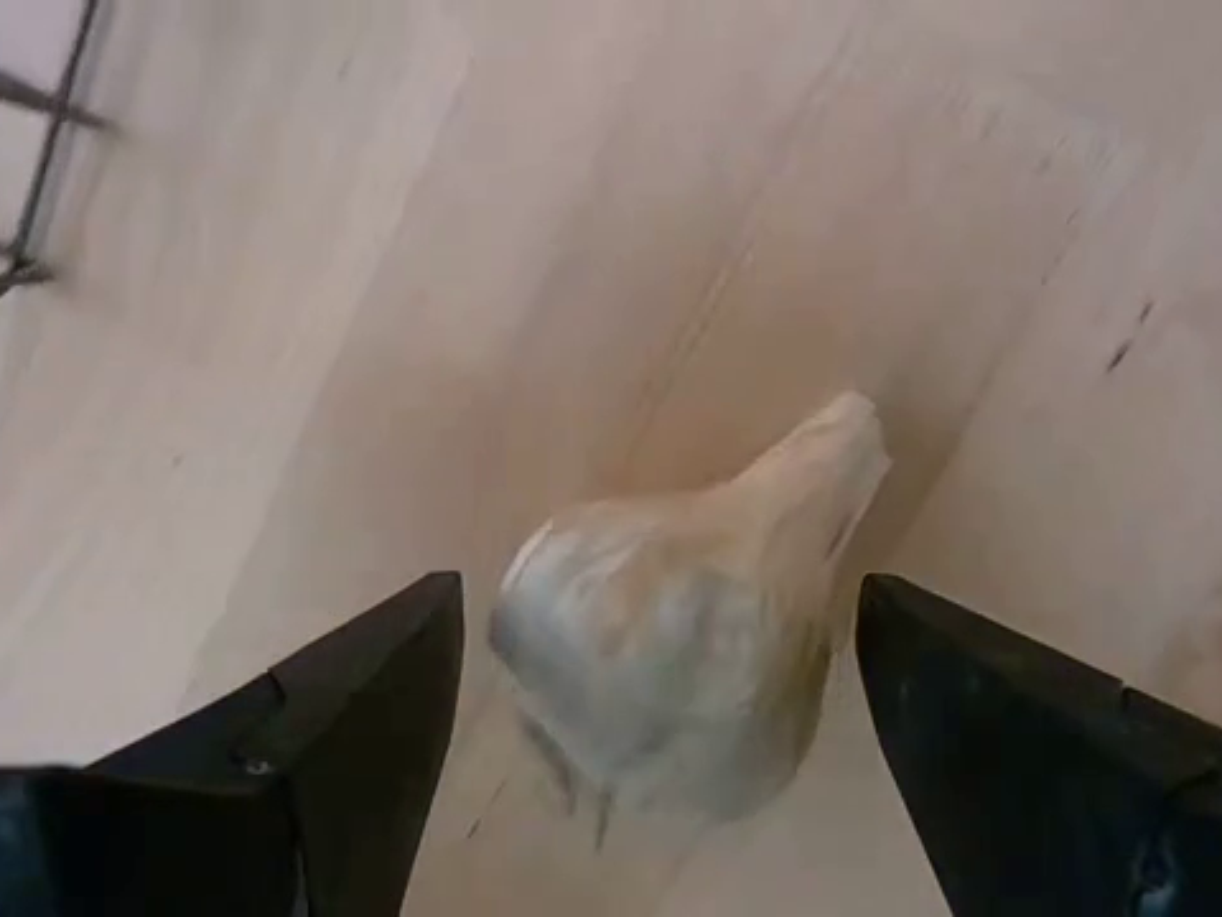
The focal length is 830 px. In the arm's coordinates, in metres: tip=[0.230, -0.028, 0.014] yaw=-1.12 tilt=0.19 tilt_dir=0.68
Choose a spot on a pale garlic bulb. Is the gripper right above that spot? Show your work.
Pale garlic bulb: pixel (681, 625)
Going straight down, the gripper lands at: (636, 610)
Offset right in the image ≈ 0.005 m
Offset up in the image ≈ 0.001 m
Image right, in the arm's axes = (cos(yaw), sin(yaw)) = (cos(-1.12), sin(-1.12)) = (0.436, -0.900)
Image up, in the arm's axes = (-sin(yaw), cos(yaw)) = (0.900, 0.436)
Move = offset right × image right + offset up × image up = 0.005 × (0.436, -0.900) + 0.001 × (0.900, 0.436) = (0.003, -0.004) m
Target = tip + move = (0.230, -0.028) + (0.003, -0.004) = (0.233, -0.032) m
Distance to move = √(0.003² + (-0.004)²) = 0.005 m
Lined up (within 0.02 m)? 0.005 < 0.02, so yes
